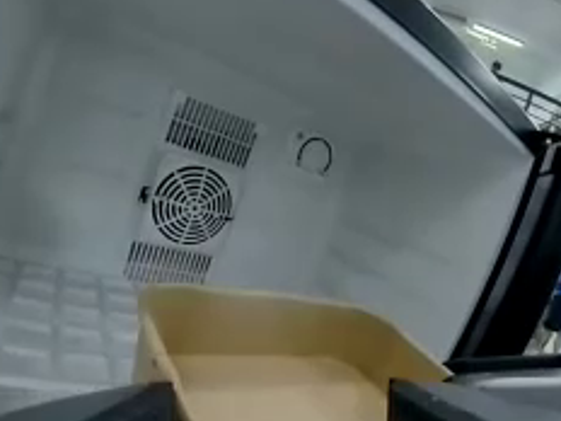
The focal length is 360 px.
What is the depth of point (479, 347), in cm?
28.5
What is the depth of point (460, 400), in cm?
7.8
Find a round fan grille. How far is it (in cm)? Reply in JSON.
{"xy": [189, 204], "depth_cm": 34.5}
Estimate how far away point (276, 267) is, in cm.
43.0
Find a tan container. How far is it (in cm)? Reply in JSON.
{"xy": [281, 381], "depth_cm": 15.1}
